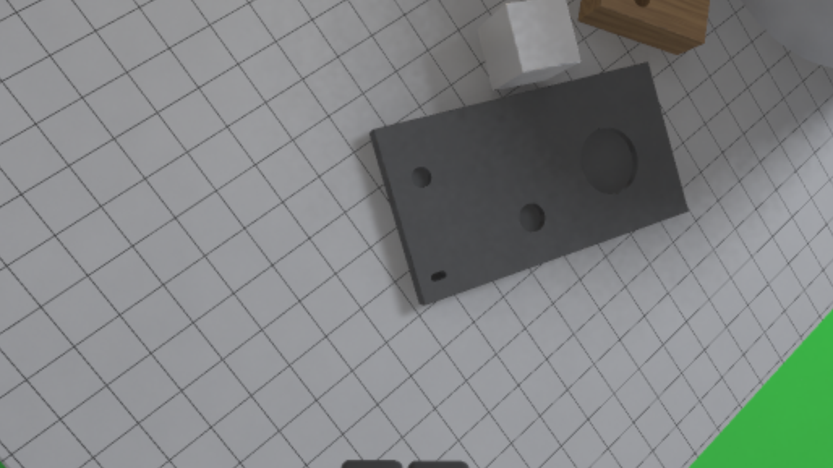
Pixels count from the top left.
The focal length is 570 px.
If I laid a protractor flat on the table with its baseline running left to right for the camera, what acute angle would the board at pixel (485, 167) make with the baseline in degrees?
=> approximately 17 degrees
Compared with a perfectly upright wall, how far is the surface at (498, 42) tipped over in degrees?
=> approximately 0 degrees
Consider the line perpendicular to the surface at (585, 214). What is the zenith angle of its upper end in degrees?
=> approximately 0 degrees
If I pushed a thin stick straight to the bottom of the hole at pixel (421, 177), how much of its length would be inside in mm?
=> approximately 4 mm
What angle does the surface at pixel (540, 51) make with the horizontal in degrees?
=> approximately 0 degrees
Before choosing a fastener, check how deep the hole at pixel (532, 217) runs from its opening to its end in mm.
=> approximately 5 mm
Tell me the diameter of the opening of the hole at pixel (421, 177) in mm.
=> approximately 11 mm
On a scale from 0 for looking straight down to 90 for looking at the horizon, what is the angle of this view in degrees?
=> approximately 18 degrees
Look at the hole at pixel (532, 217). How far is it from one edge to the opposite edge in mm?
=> approximately 15 mm
